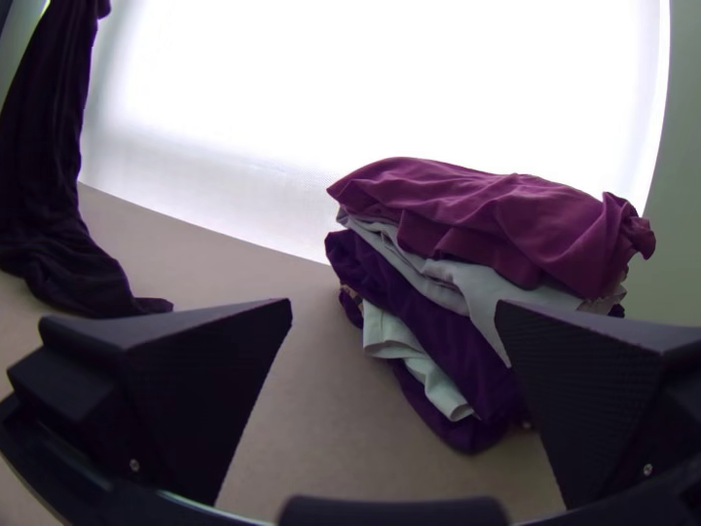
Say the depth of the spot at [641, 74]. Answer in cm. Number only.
44.5
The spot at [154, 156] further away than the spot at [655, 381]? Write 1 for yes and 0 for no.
1
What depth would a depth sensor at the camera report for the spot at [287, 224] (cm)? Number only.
67.6
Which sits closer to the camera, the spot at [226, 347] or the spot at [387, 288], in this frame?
spot at [226, 347]
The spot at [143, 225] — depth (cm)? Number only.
52.2
